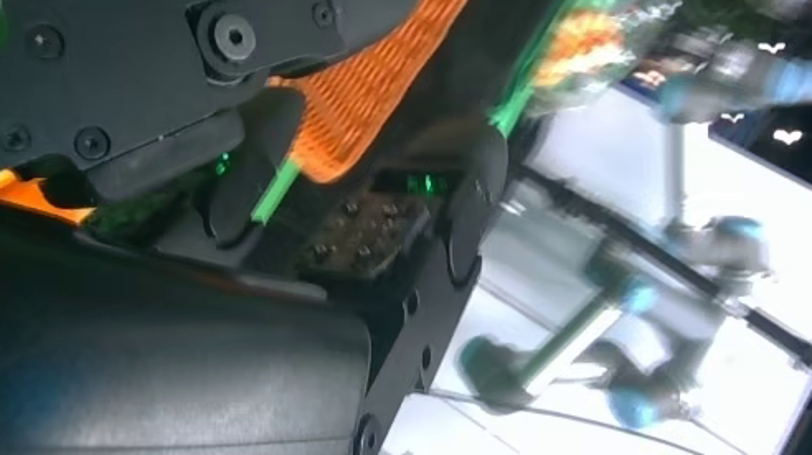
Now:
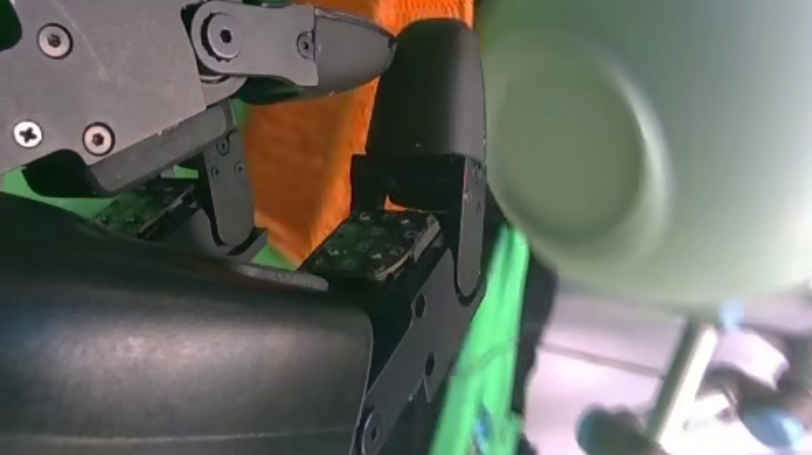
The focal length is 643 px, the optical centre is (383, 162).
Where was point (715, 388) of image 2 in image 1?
[595, 358]
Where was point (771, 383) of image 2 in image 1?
[647, 371]
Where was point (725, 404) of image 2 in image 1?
[597, 374]
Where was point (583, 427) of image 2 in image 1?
[466, 351]
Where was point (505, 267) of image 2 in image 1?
hidden
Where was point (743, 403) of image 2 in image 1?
[615, 379]
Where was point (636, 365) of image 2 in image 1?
[536, 314]
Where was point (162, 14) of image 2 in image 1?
moved
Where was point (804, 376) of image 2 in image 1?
[675, 376]
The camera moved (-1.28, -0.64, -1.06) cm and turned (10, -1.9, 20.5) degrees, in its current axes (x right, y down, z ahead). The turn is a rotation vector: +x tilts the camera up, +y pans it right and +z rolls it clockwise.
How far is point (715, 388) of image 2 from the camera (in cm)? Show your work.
Same point in image 1: (595, 358)
Lens distortion: small
With the camera's turn undone = (595, 358) rotated by (-10, 1.9, -20.5) degrees = (713, 390)
Parallax in x = 713 − 715 = -2 px, too small to triangulate
Depth ≈ 145.6 cm
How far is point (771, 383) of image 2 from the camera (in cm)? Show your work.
Same point in image 1: (647, 371)
Lens distortion: small
With the camera's turn undone = (647, 371) rotated by (-10, 1.9, -20.5) degrees = (771, 384)
Parallax in y = 384 − 383 = 1 px, too small to triangulate
Depth ≈ 144.5 cm
